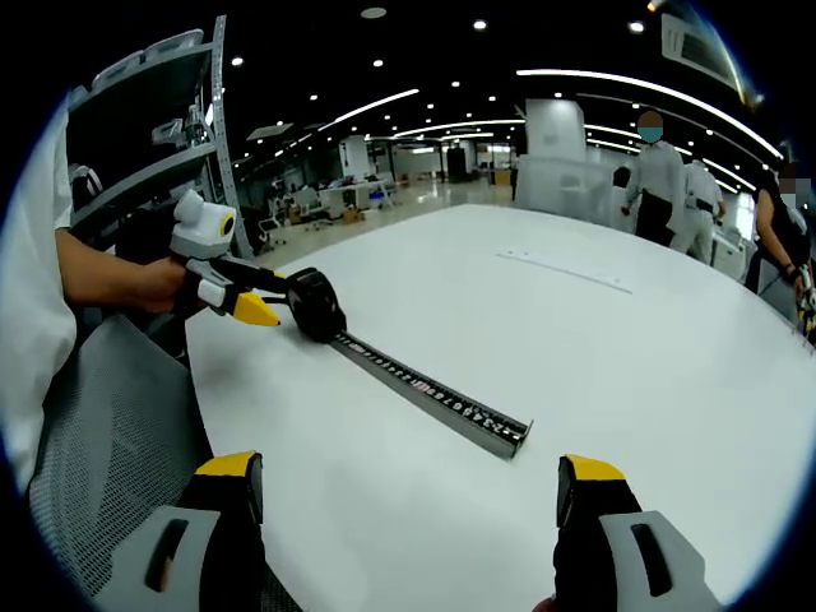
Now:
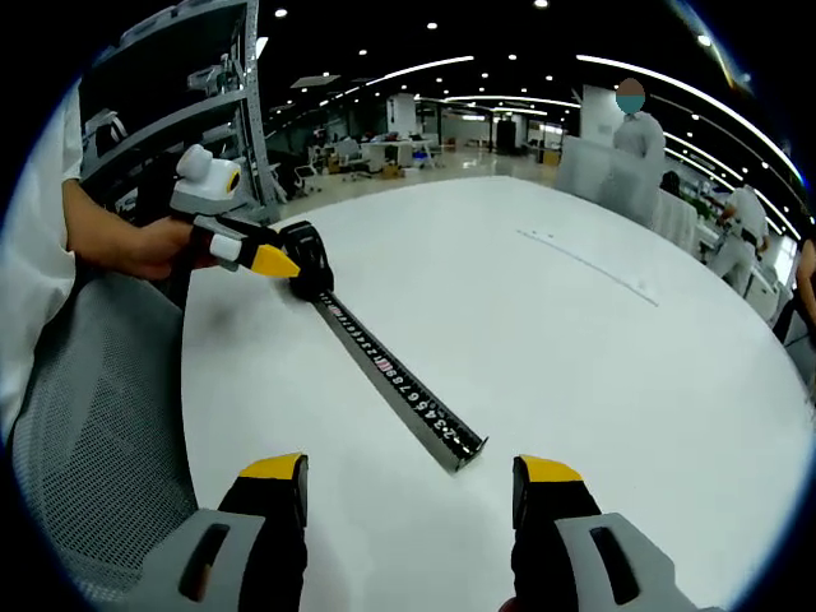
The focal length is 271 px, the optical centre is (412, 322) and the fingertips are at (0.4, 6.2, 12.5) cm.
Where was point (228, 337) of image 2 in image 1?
[246, 381]
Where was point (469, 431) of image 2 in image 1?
[514, 422]
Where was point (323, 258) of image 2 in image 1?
[334, 301]
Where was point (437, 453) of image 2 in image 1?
[492, 447]
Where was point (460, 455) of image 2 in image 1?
[515, 442]
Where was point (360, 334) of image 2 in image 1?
[389, 365]
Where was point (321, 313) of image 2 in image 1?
[342, 352]
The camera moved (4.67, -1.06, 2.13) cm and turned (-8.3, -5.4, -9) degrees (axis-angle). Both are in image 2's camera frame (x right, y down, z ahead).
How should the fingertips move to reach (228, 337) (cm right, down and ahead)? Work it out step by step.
In image 1: (246, 381)
Lens distortion: too large to triangulate
Estimated depth ≈ 26.0 cm
Right of the camera ≈ -21.1 cm
Down from the camera ≈ 1.6 cm
Offset = (right, down, depth) - fingertips = (-21.1, 1.6, 26.0) - (0.4, 6.2, 12.5) = (-21.5, -4.6, 13.5) cm
If I closed now, would that point be between the fingertips? no
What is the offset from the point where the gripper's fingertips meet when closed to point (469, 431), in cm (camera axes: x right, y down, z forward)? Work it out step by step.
In image 1: (514, 422)
Lens distortion: too large to triangulate
Estimated depth ≈ 16.8 cm
Right of the camera ≈ 3.8 cm
Down from the camera ≈ 7.3 cm
Offset = (right, down, depth) - fingertips = (3.8, 7.3, 16.8) - (0.4, 6.2, 12.5) = (3.4, 1.1, 4.3) cm
If I closed now, would that point be between the fingertips? no
